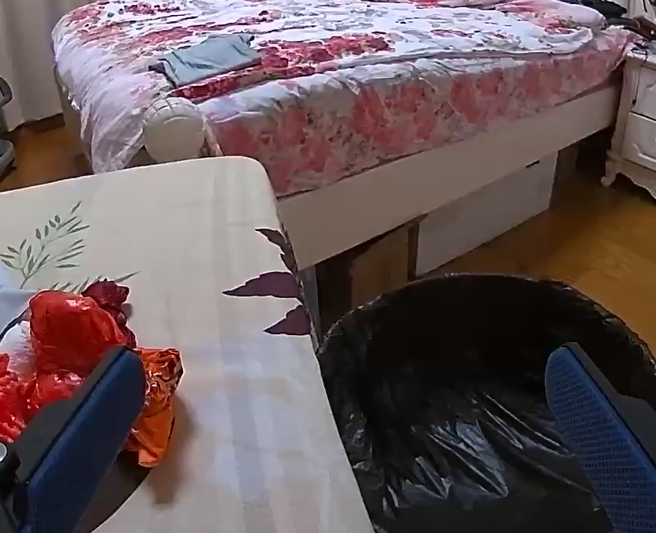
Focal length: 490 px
How much distance separates the camera from the surface at (x=183, y=421)? Answer in a sentence.
=> From where the picture was taken, the surface at (x=183, y=421) is about 23.2 cm away.
Give me the depth of the surface at (x=489, y=165). Answer in a sentence.
=> From where the picture was taken, the surface at (x=489, y=165) is about 119.7 cm away.
How far is the surface at (x=140, y=199) away from the surface at (x=522, y=225)? Answer in a sentence.
=> As the crow flies, the surface at (x=140, y=199) to the surface at (x=522, y=225) is 135.6 cm.
From this vantage point, how far off is the surface at (x=522, y=225)? Answer in a sentence.
=> In camera coordinates, the surface at (x=522, y=225) has a depth of 150.8 cm.
Based on this photo, what's the distance between the surface at (x=84, y=432) and the surface at (x=489, y=165)? Answer in a sentence.
=> distance from the surface at (x=84, y=432) to the surface at (x=489, y=165) is roughly 124.5 cm
